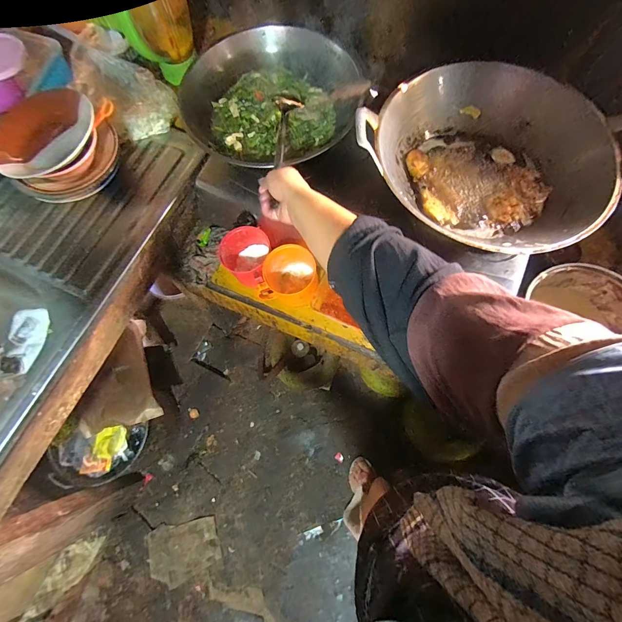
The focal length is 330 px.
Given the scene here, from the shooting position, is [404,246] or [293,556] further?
[293,556]

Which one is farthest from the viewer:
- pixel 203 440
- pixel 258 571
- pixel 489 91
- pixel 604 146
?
pixel 203 440

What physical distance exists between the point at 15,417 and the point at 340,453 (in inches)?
37.90

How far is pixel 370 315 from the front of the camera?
317 millimetres

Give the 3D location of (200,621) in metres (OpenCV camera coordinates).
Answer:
(-0.356, 1.000, 1.051)

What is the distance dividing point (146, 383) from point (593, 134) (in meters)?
1.284

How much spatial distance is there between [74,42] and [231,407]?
1.174 m

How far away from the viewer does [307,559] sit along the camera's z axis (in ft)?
3.616

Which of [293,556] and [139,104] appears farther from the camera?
[293,556]

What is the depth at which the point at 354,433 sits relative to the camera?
3.991ft

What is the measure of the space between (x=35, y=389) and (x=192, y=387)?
791 mm

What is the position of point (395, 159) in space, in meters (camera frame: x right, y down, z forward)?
(0.156, -0.279, 0.600)

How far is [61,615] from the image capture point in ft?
3.347

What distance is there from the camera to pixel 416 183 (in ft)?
2.018

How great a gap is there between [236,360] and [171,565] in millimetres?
742

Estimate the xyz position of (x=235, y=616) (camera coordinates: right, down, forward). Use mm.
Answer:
(-245, 987, 1052)

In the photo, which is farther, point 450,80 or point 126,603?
point 126,603

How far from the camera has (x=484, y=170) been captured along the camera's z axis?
24.44 inches

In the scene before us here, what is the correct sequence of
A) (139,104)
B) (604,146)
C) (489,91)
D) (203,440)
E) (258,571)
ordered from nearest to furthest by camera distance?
(604,146) < (489,91) < (139,104) < (258,571) < (203,440)

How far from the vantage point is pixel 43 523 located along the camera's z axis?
75.4 centimetres

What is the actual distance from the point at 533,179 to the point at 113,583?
1693mm

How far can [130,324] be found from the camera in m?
1.124

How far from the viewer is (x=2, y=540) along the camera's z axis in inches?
26.47
